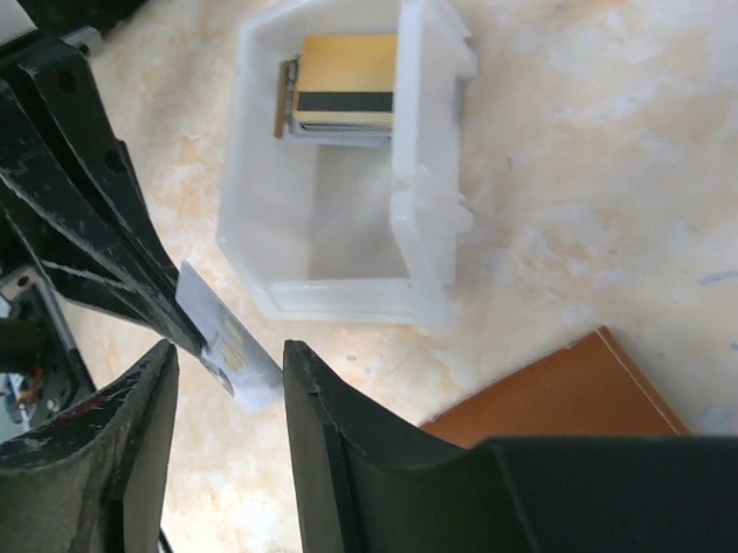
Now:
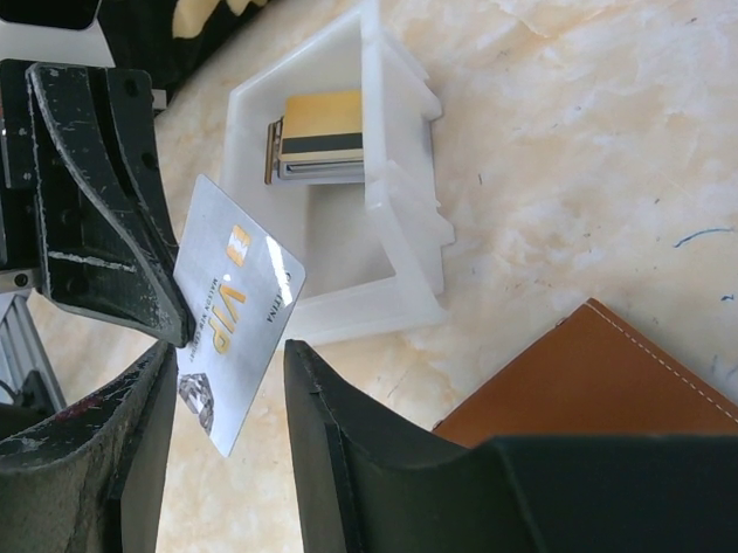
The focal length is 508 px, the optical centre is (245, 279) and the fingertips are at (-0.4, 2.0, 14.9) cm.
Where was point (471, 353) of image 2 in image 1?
[474, 349]
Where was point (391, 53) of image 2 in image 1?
[434, 18]
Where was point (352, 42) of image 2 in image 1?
out of view
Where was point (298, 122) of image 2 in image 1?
[317, 71]
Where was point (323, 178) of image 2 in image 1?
[339, 139]
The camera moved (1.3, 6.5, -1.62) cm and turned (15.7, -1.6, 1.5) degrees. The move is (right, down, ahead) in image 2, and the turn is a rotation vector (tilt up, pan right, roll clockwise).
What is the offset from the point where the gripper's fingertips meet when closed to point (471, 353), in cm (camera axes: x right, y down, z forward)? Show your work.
In image 1: (474, 349)
Lens distortion: small
Without the rotation = (474, 349) rotated by (-15.7, 1.6, -1.5) degrees = (514, 495)
Disparity in y = 495 - 353 = 142 px
Pixels from centre = 495 - 279 = 216 px
Depth = (focal length * move down - pixels from centre * move ahead) / disparity = (508 * 6.5 - 216 * (-1.62)) / 142 = (3302 - (-349.92)) / 142 = 3651.92 / 142 = 25.7 cm
Right of the camera = (x - centre x) * depth / focal length = (471 - 245) * 25.7 / 508 = 11.4 cm
Down from the camera = (y - centre y) * depth / focal length = (353 - 279) * 25.7 / 508 = 3.7 cm
Offset = (right, down, depth) - fingertips = (11.4, 3.7, 25.7) - (-0.4, 2.0, 14.9) = (11.8, 1.7, 10.8) cm
Would closing now pinch that exact spot? no
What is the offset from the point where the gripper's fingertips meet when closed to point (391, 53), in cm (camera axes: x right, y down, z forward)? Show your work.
In image 1: (434, 18)
Lens distortion: small
Without the rotation = (434, 18) rotated by (-15.7, 1.6, -1.5) degrees = (427, 170)
Disparity in y = 170 - 53 = 117 px
Pixels from centre = 170 - 279 = -109 px
Depth = (focal length * move down - pixels from centre * move ahead) / disparity = (508 * 6.5 - (-109) * (-1.62)) / 117 = (3302 - 176.58) / 117 = 3125.42 / 117 = 26.7 cm
Right of the camera = (x - centre x) * depth / focal length = (391 - 245) * 26.7 / 508 = 7.7 cm
Down from the camera = (y - centre y) * depth / focal length = (53 - 279) * 26.7 / 508 = -11.9 cm
Offset = (right, down, depth) - fingertips = (7.7, -11.9, 26.7) - (-0.4, 2.0, 14.9) = (8.1, -13.9, 11.8) cm
Would closing now pinch that exact spot? no
